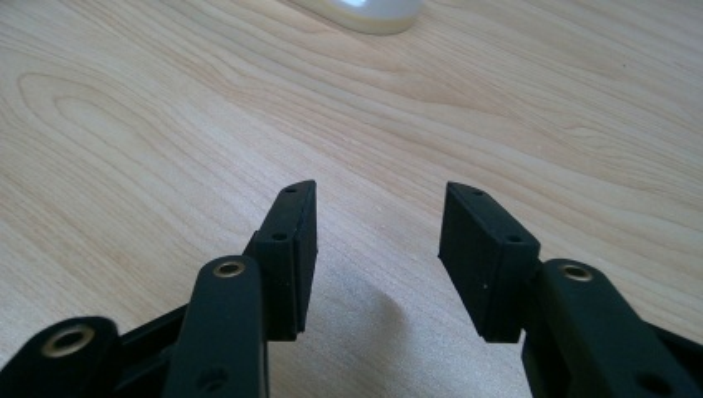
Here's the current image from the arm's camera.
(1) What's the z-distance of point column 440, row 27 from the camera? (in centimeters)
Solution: 23.6 centimeters
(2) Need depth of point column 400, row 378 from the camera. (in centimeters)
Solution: 11.1 centimeters
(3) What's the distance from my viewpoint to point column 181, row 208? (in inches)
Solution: 5.1 inches
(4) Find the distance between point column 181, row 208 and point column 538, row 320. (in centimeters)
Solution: 11.7 centimeters
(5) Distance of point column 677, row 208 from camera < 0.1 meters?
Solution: No
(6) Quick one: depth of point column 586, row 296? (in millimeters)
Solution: 62 millimeters
